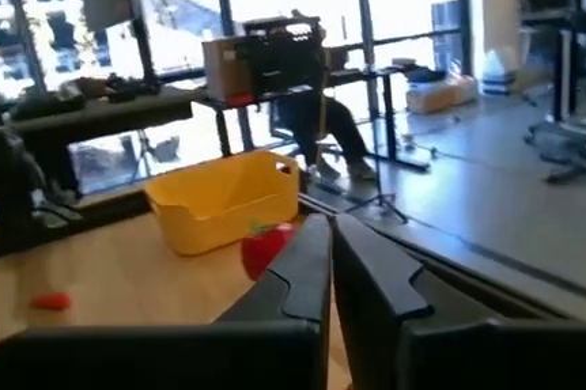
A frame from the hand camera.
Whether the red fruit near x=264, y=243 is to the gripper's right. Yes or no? No
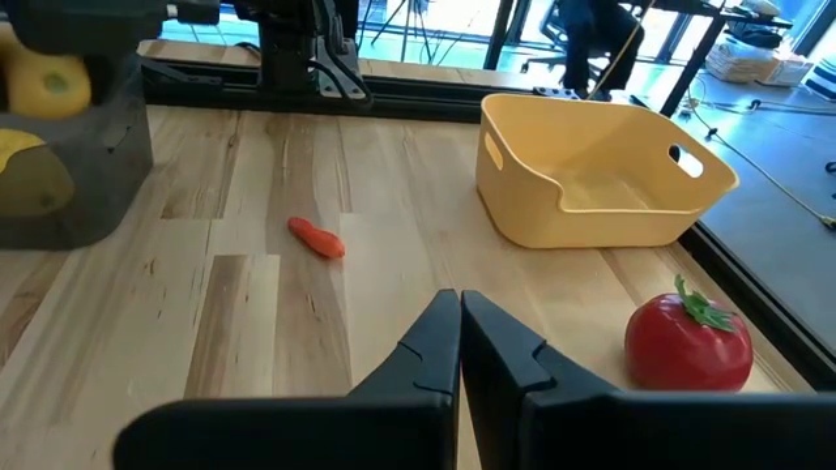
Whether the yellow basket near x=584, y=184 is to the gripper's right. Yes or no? Yes
